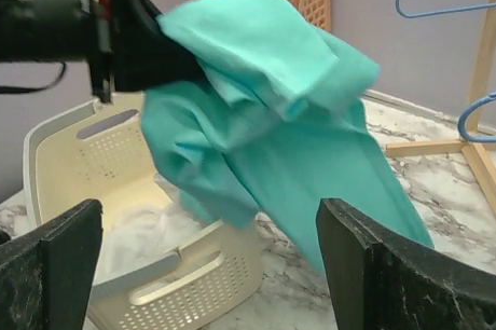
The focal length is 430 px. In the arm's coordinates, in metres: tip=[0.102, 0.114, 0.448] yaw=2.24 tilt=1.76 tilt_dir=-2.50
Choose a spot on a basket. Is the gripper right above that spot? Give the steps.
Basket: at (195, 290)
Where the gripper would land: below the picture
Gap right in the picture ≈ -0.089 m
Gap up in the picture ≈ 0.189 m
Picture right, in the arm's axes = (cos(yaw), sin(yaw)) = (cos(2.24), sin(2.24)) = (-0.620, 0.784)
Picture up, in the arm's axes = (-sin(yaw), cos(yaw)) = (-0.784, -0.620)
Move = gap right × picture right + gap up × picture up = -0.089 × (-0.620, 0.784) + 0.189 × (-0.784, -0.620) = (-0.093, -0.187) m
Goal = tip + move = (0.102, 0.114) + (-0.093, -0.187) = (0.009, -0.073) m
Distance to move = √((-0.093)² + (-0.187)²) = 0.209 m
Lined up (within 0.02 m)? 0.209 ≥ 0.02, so no
